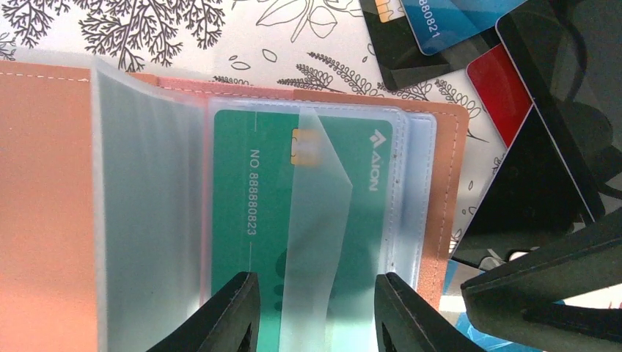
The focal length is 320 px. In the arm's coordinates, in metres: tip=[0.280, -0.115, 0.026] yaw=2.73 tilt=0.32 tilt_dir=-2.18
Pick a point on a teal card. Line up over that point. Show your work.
Teal card: at (257, 136)
Where the gripper would land: (316, 278)
Offset right in the picture ≈ -0.018 m
Offset up in the picture ≈ 0.046 m
Picture right, in the arm's axes = (cos(yaw), sin(yaw)) = (cos(2.73), sin(2.73)) = (-0.916, 0.400)
Picture up, in the arm's axes = (-sin(yaw), cos(yaw)) = (-0.400, -0.916)
Move = offset right × picture right + offset up × picture up = -0.018 × (-0.916, 0.400) + 0.046 × (-0.400, -0.916) = (-0.002, -0.049) m
Goal = tip + move = (0.280, -0.115) + (-0.002, -0.049) = (0.278, -0.164) m
Length of the move = √((-0.002)² + (-0.049)²) = 0.049 m
Lined up before moving (within 0.02 m)? 0.049 ≥ 0.02, so no
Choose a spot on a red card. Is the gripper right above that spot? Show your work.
Red card: at (493, 75)
Where the gripper would land: (316, 278)
Offset right in the picture ≈ 0.061 m
Offset up in the picture ≈ 0.066 m
Picture right, in the arm's axes = (cos(yaw), sin(yaw)) = (cos(2.73), sin(2.73)) = (-0.916, 0.400)
Picture up, in the arm's axes = (-sin(yaw), cos(yaw)) = (-0.400, -0.916)
Move = offset right × picture right + offset up × picture up = 0.061 × (-0.916, 0.400) + 0.066 × (-0.400, -0.916) = (-0.082, -0.036) m
Goal = tip + move = (0.280, -0.115) + (-0.082, -0.036) = (0.198, -0.151) m
Length of the move = √((-0.082)² + (-0.036)²) = 0.090 m
Lined up (within 0.02 m)? 0.090 ≥ 0.02, so no
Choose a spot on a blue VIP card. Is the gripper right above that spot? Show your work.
Blue VIP card: at (446, 21)
Where the gripper would land: (316, 278)
Offset right in the picture ≈ 0.044 m
Offset up in the picture ≈ 0.082 m
Picture right, in the arm's axes = (cos(yaw), sin(yaw)) = (cos(2.73), sin(2.73)) = (-0.916, 0.400)
Picture up, in the arm's axes = (-sin(yaw), cos(yaw)) = (-0.400, -0.916)
Move = offset right × picture right + offset up × picture up = 0.044 × (-0.916, 0.400) + 0.082 × (-0.400, -0.916) = (-0.073, -0.058) m
Goal = tip + move = (0.280, -0.115) + (-0.073, -0.058) = (0.207, -0.173) m
Length of the move = √((-0.073)² + (-0.058)²) = 0.093 m
Lined up (within 0.02 m)? 0.093 ≥ 0.02, so no
